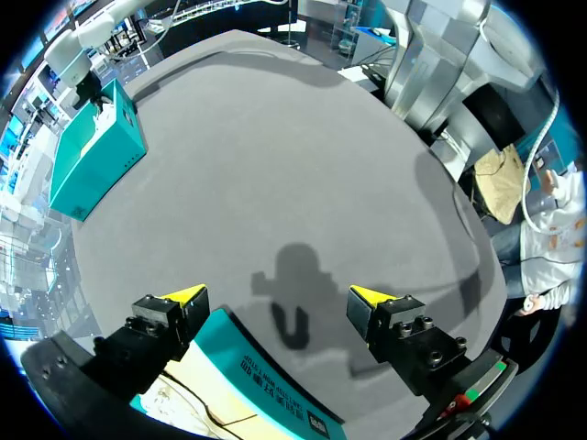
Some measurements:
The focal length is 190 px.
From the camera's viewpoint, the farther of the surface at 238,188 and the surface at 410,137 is the surface at 410,137.
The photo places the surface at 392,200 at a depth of 35.3 cm.
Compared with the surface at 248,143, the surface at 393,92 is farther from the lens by 24.7 cm.
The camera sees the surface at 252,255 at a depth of 31.8 cm.
